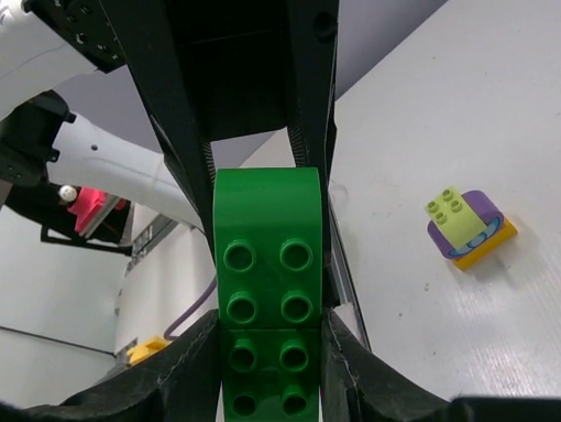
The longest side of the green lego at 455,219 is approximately five centimetres.
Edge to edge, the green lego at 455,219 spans three centimetres.
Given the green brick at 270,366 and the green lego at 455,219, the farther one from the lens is the green lego.
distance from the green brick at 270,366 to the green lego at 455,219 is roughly twenty-nine centimetres
